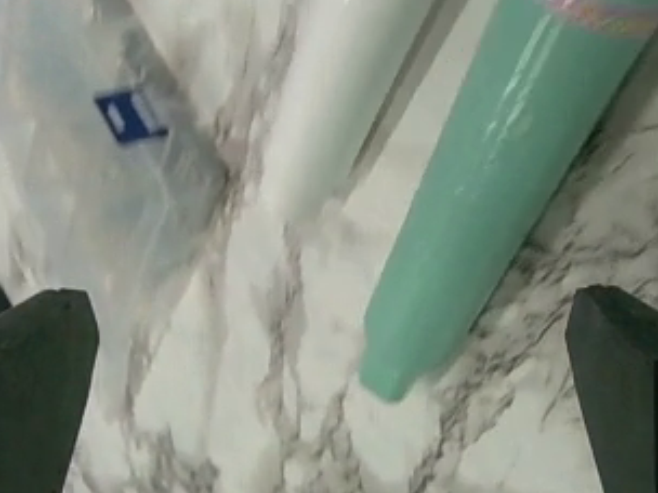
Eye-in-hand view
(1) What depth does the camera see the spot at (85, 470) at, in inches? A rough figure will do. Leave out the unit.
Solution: 27
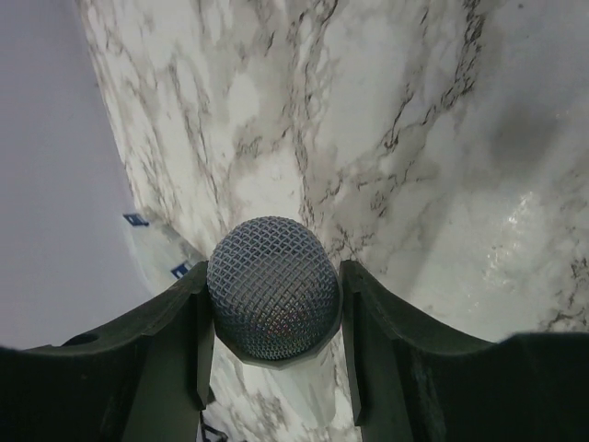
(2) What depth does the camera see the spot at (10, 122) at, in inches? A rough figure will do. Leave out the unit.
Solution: 16
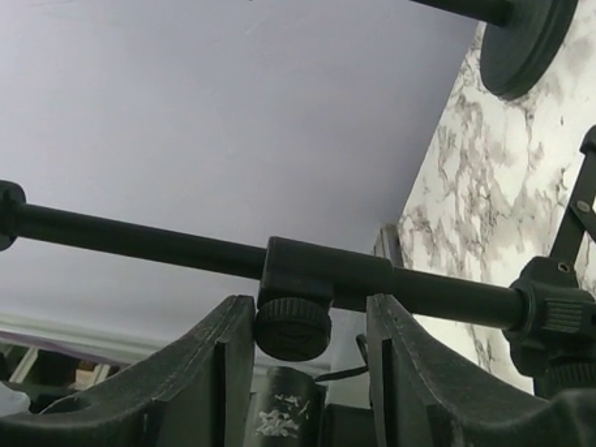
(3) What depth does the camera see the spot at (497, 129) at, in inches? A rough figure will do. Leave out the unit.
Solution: 15
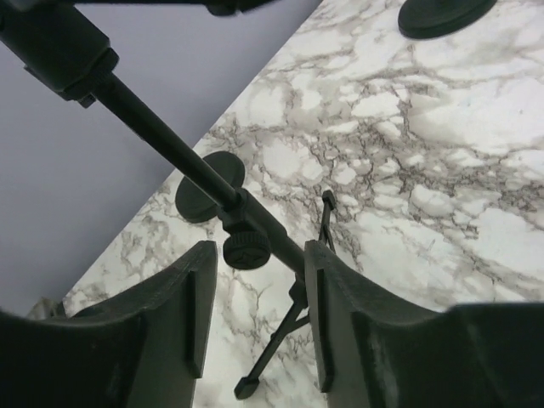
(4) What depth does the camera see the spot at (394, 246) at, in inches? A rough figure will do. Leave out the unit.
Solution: 11
